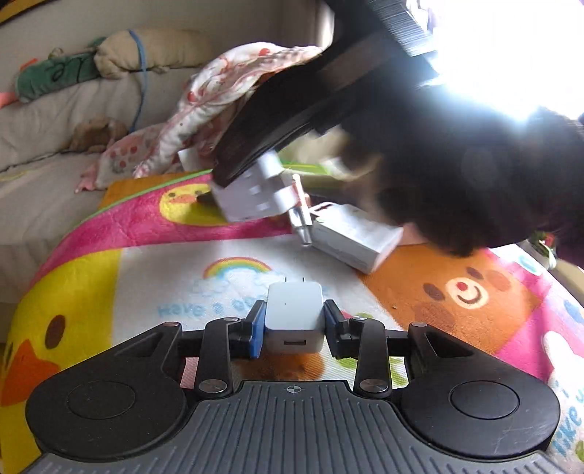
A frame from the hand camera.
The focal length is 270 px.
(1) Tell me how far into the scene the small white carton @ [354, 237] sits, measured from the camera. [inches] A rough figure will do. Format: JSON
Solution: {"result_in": 9}
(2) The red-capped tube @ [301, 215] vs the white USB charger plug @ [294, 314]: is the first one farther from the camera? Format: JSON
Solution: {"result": true}
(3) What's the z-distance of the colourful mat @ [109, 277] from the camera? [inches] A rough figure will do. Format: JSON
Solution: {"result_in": 7}
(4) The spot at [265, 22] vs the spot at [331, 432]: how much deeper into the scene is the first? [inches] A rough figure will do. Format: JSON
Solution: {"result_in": 33}
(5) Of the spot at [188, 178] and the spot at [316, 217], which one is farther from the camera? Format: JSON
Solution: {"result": "spot at [188, 178]"}
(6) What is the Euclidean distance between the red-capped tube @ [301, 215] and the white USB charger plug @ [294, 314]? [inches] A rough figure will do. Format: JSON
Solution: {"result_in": 6}
